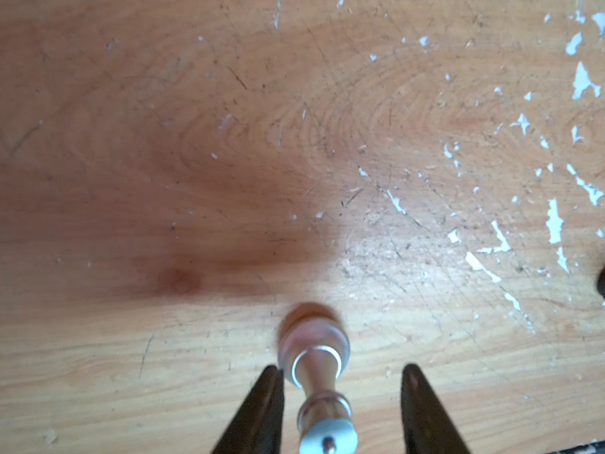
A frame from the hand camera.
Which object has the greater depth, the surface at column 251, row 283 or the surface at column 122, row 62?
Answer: The surface at column 251, row 283
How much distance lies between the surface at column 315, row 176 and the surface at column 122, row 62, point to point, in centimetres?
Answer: 7 cm
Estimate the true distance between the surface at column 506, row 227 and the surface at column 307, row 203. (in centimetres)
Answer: 9 cm
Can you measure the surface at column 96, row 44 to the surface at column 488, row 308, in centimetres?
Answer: 18 cm
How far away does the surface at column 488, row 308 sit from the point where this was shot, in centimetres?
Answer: 15 cm
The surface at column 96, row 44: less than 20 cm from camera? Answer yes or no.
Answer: Yes
